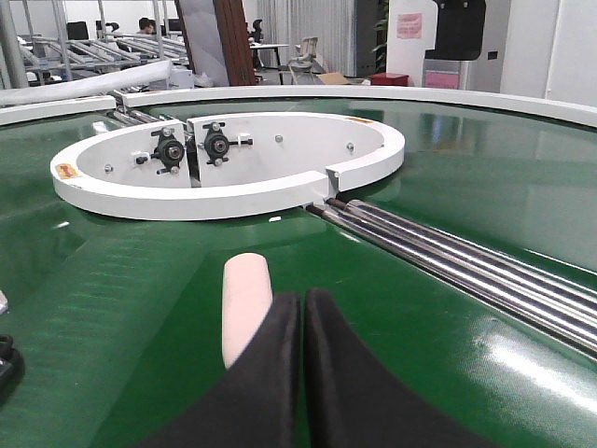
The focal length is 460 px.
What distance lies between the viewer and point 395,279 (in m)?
0.48

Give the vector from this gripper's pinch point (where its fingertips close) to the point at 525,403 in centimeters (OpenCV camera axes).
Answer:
(15.5, 10.4, 19.9)

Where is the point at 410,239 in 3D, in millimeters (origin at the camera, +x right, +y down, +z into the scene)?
(137, 37, 562)

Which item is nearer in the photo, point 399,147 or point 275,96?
point 399,147

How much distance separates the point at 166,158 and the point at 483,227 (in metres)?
0.71

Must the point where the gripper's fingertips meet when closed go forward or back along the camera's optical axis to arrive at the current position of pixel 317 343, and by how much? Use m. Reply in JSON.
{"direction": "back", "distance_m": 0.028}

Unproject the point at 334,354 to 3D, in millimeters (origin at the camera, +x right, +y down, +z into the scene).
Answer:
(7, 27, 86)

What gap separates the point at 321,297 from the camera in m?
0.11

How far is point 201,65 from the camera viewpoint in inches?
89.37

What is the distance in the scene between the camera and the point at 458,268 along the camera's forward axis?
1.612ft

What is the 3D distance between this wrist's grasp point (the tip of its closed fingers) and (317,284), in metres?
0.35

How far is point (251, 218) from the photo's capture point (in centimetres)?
62.7

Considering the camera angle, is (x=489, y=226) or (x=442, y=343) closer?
(x=442, y=343)

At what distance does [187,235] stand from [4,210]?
31.2 cm

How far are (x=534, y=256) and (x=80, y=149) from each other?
29.77 inches

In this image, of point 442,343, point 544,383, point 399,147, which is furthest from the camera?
point 399,147

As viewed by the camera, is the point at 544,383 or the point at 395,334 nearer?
the point at 544,383

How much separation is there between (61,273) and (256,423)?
0.51m

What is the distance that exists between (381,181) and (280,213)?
218mm

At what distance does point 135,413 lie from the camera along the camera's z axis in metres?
0.32

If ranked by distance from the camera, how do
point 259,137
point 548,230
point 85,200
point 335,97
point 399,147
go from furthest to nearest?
1. point 335,97
2. point 259,137
3. point 399,147
4. point 85,200
5. point 548,230

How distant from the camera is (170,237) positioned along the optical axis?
578 millimetres

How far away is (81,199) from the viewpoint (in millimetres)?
654

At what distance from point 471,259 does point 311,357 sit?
450mm

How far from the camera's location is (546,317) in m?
0.41

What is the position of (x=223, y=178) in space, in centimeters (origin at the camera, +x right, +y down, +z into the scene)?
(-18.9, -7.6, 116.1)

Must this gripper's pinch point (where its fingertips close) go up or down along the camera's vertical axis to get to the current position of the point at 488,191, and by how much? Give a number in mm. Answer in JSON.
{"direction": "up", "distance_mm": 56}
